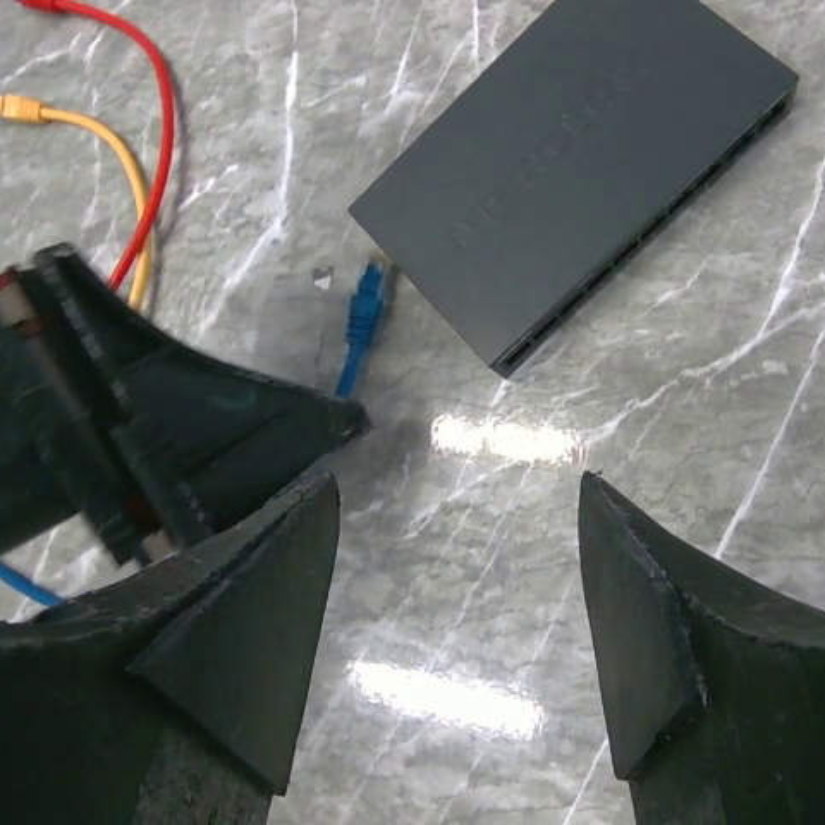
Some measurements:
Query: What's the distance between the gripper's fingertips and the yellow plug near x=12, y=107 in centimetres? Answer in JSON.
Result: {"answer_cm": 40.1}
